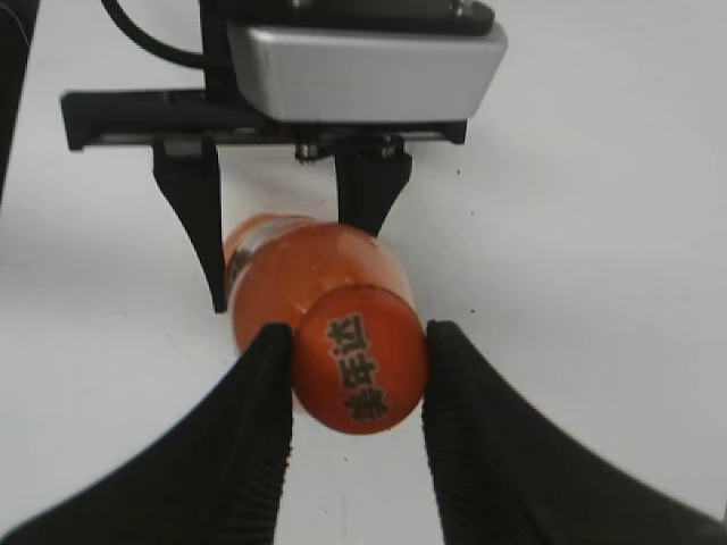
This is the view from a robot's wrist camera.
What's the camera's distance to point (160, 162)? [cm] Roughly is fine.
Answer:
22
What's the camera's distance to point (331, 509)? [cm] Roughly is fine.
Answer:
38
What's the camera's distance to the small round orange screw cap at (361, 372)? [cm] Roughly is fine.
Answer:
12
